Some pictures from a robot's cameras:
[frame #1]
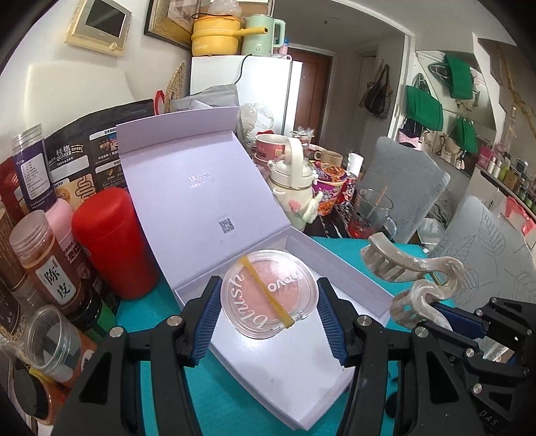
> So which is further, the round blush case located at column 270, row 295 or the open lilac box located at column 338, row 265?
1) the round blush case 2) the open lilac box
2
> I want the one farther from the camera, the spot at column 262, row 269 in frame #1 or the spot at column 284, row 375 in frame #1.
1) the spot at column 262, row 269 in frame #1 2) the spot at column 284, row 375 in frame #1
2
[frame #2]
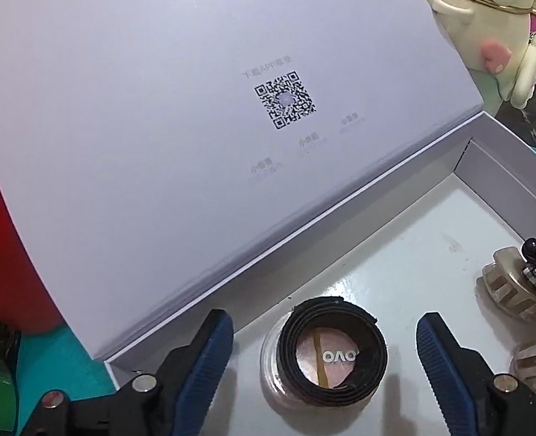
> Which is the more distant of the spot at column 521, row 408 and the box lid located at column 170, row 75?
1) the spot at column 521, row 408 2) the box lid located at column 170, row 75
2
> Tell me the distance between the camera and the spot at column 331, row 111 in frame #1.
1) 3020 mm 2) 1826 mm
1
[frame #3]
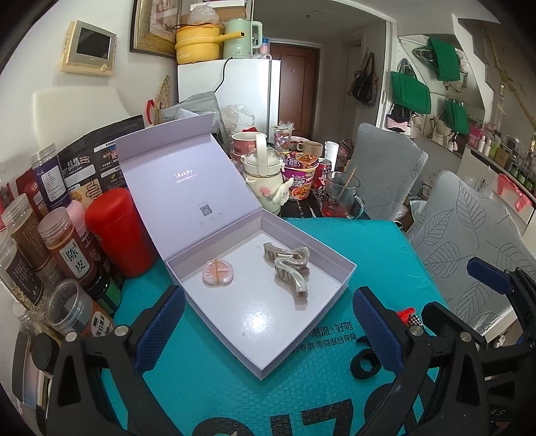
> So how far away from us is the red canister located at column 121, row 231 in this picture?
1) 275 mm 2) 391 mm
1
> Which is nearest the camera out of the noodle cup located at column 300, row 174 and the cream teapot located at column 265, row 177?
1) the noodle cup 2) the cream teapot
2
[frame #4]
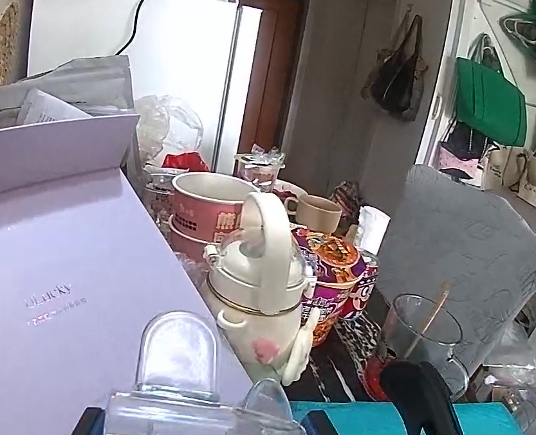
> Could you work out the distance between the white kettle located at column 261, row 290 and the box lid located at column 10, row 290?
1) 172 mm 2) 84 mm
1
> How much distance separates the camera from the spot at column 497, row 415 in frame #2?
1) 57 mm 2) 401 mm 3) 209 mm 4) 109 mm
1
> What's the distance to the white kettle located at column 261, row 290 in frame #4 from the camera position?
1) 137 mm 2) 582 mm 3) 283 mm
3
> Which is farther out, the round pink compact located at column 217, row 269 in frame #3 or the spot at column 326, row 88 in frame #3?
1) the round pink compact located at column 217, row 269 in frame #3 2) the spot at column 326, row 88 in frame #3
2
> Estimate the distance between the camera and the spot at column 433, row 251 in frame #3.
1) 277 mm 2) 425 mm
2
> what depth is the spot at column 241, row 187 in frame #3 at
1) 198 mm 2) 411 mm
2
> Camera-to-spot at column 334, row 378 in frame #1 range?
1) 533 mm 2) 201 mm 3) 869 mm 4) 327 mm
2
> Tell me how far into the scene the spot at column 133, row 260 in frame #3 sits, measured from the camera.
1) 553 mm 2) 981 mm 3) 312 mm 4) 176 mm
3
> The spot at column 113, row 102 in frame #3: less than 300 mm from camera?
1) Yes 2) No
2
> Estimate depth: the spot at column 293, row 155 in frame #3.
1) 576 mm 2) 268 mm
1
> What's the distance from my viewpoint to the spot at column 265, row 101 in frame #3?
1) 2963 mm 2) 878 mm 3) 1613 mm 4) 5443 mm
2
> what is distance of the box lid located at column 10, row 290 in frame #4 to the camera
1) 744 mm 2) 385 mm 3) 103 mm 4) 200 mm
4
